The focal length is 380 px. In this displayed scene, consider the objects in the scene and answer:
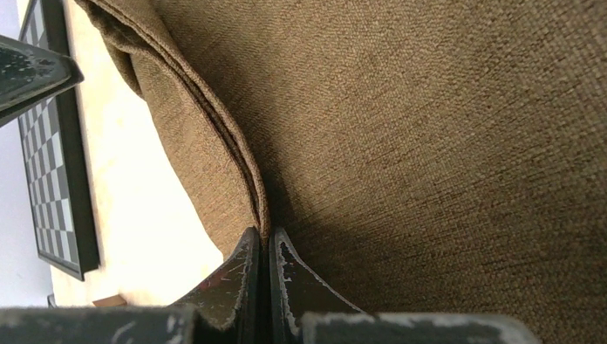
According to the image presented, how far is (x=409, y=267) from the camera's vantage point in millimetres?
112

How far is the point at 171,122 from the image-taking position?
0.185m

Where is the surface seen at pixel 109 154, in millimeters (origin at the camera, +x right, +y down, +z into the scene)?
(-174, -15, 326)

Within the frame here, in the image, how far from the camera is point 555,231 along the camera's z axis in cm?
8.7

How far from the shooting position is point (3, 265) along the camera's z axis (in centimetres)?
63.7

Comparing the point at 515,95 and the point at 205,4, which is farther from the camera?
the point at 205,4

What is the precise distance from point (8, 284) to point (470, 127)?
82.9 centimetres

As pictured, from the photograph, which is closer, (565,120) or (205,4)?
(565,120)

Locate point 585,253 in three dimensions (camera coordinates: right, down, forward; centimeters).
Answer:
(6.0, 1.8, 8.4)

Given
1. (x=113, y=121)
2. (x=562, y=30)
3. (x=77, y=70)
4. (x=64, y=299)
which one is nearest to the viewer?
(x=562, y=30)

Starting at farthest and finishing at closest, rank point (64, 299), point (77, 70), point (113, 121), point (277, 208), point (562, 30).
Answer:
point (64, 299)
point (113, 121)
point (77, 70)
point (277, 208)
point (562, 30)

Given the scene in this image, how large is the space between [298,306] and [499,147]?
0.198ft

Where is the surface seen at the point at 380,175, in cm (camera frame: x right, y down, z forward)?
(2.3, 0.1, 11.5)

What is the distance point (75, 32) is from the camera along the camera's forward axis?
365 millimetres

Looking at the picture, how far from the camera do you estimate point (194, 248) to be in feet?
0.730

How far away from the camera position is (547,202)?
8.7 cm

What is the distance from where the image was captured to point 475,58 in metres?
0.095

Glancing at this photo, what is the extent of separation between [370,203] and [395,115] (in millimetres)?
28

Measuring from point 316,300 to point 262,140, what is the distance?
0.274 ft

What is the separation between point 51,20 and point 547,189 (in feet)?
1.505

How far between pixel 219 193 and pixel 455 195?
100 mm

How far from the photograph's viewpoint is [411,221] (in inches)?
4.30

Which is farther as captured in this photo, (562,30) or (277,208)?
(277,208)
